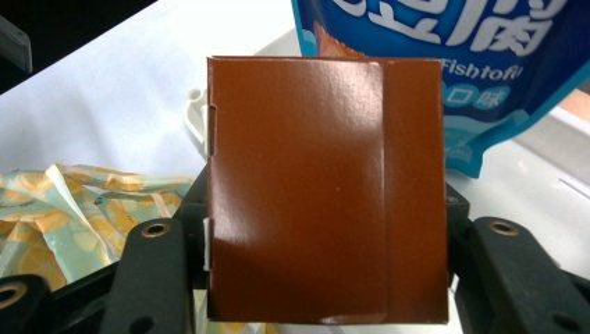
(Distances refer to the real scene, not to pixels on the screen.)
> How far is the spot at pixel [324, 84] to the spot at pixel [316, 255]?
4.0 cm
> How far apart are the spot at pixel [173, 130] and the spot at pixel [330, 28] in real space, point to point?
21.4 cm
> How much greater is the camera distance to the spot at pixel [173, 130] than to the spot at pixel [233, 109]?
25.4 cm
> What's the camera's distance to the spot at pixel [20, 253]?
22.5 cm
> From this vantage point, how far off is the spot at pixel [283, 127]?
7.1 cm
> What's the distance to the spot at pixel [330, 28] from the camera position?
18.1 cm
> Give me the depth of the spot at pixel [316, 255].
7.0 cm
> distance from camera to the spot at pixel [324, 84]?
7.2 cm
